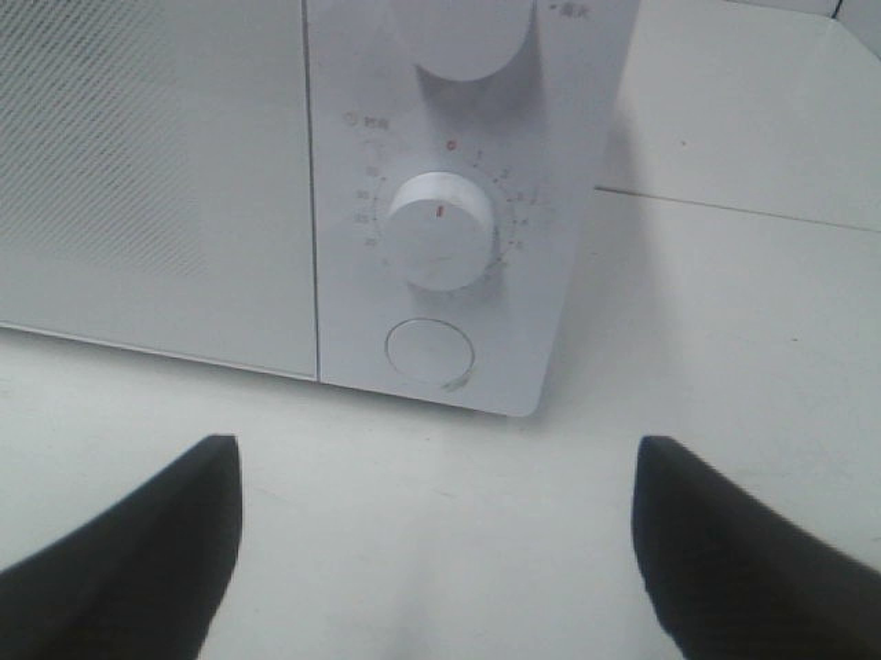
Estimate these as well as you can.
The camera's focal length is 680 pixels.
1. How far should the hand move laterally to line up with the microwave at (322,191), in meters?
left: 0.038 meters
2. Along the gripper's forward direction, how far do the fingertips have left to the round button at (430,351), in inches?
roughly 5.8 inches
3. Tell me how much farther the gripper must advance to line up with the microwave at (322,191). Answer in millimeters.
roughly 134 millimeters
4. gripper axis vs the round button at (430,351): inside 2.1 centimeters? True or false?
false
